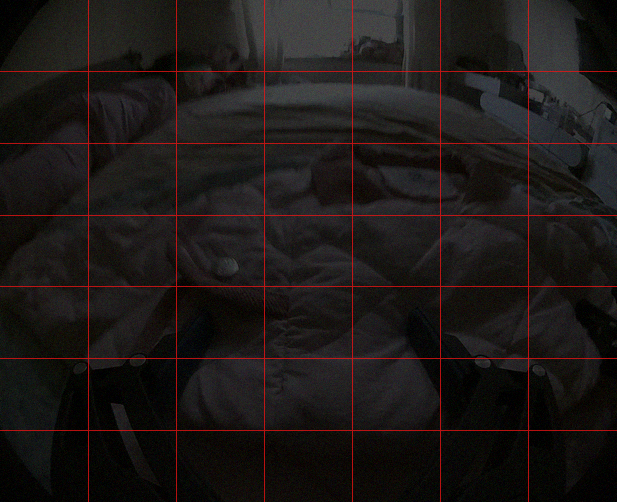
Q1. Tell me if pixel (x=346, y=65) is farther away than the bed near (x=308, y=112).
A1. Yes

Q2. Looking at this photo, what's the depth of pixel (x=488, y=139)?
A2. About 430 mm

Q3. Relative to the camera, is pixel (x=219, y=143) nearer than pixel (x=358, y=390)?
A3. No

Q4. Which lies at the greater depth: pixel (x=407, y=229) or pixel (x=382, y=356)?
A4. Pixel (x=407, y=229)

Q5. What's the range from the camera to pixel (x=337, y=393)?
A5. About 75 mm

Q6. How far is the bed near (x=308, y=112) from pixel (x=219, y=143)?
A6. About 250 mm

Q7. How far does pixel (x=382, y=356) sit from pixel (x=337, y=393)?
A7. About 25 mm

